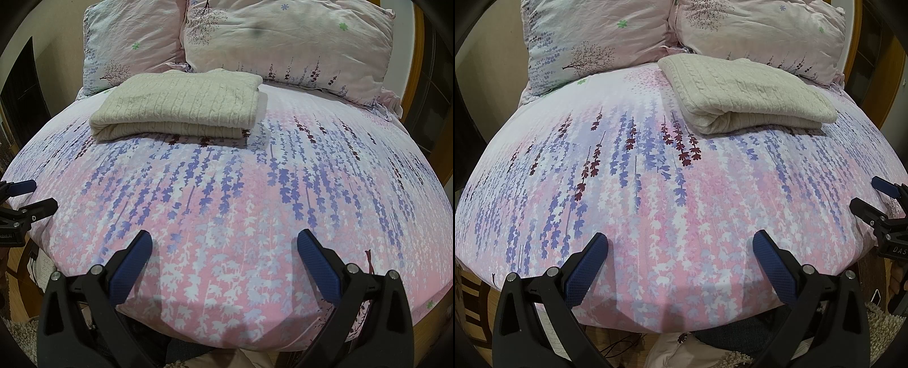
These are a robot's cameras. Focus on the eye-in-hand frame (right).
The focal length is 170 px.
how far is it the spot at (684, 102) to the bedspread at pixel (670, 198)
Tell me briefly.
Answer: Roughly 9.8cm.
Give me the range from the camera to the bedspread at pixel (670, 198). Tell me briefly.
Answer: It's 13.1cm away.
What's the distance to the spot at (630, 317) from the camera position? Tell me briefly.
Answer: That's 8.1cm.
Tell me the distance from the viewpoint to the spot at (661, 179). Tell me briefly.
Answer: That's 14.2cm.
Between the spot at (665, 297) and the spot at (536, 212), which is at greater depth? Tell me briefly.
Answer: The spot at (536, 212), it's more distant.
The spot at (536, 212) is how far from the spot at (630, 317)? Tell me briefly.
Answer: Best guess: 12.5cm.
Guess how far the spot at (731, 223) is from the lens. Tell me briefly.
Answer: The depth is 11.8cm.
